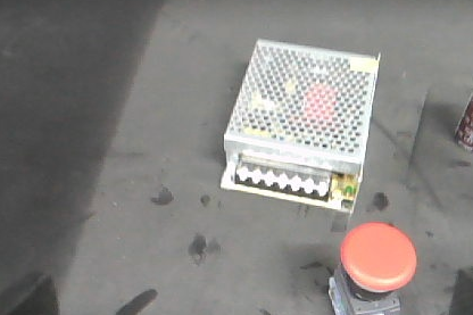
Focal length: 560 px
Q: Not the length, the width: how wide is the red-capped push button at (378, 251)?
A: 3.8 centimeters wide.
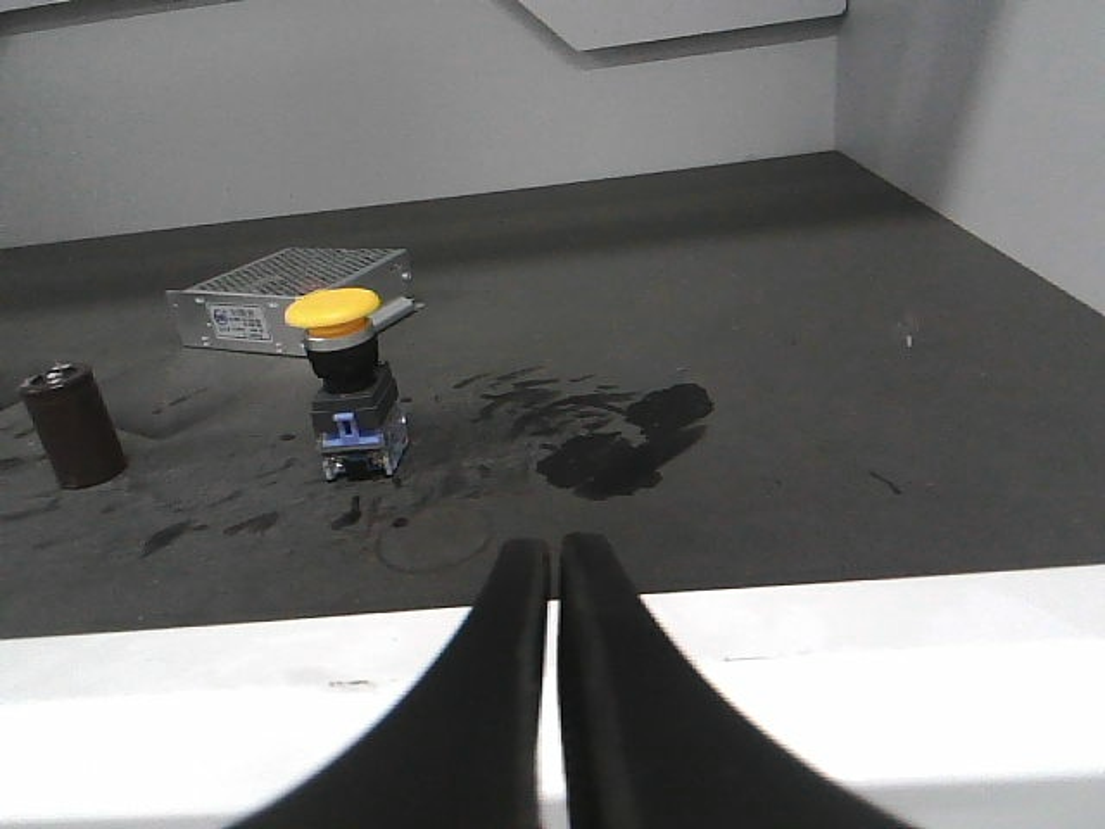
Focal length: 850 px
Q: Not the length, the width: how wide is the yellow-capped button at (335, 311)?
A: 3.4 centimeters wide.
